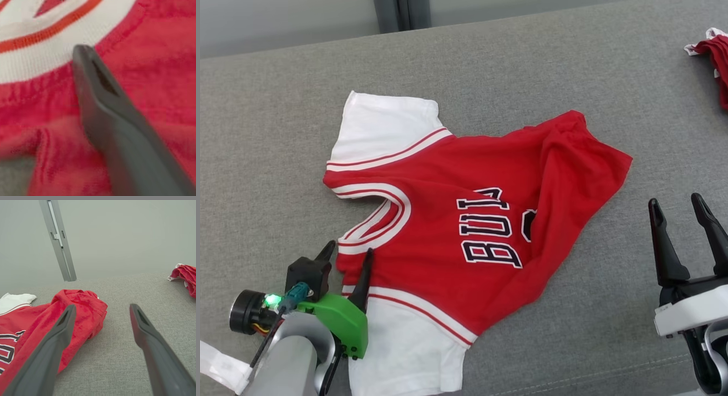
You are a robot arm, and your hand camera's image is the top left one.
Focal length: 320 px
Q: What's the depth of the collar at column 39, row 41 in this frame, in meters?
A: About 0.097 m
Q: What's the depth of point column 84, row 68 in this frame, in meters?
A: About 0.095 m
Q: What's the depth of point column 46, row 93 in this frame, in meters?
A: About 0.096 m
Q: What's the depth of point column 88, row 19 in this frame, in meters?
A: About 0.104 m
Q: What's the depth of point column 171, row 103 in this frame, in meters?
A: About 0.108 m
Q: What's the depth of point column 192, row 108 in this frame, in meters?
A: About 0.109 m
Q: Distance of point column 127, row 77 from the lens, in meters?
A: About 0.107 m
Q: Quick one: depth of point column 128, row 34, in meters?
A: About 0.109 m
